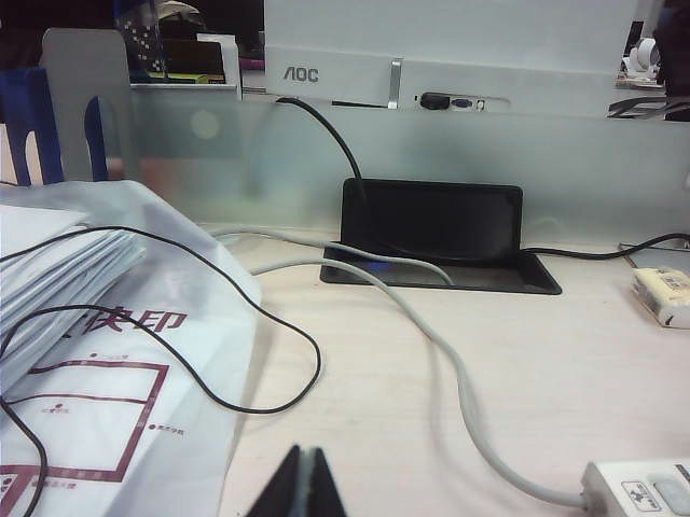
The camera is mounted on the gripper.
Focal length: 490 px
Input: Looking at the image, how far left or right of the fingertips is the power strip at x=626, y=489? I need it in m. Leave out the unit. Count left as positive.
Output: -0.151
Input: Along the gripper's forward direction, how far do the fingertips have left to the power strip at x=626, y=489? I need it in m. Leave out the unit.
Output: 0.103
